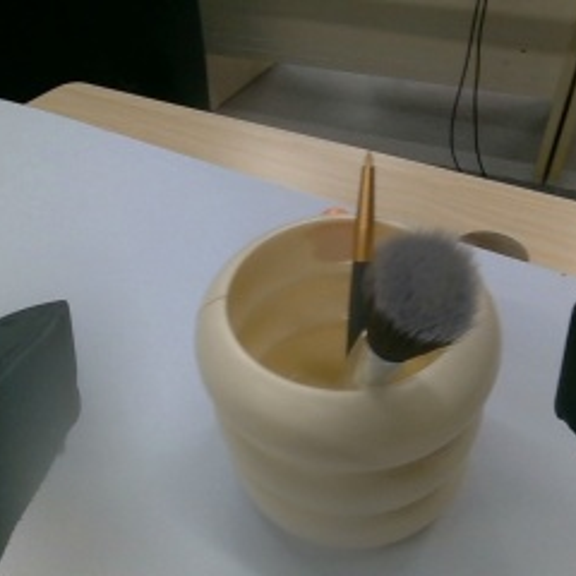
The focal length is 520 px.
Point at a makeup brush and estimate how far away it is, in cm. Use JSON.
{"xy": [421, 282], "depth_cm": 10.9}
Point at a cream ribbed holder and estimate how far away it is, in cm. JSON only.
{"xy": [351, 454], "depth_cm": 15.0}
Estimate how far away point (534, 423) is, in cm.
23.9
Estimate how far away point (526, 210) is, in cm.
37.9
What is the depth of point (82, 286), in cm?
33.8
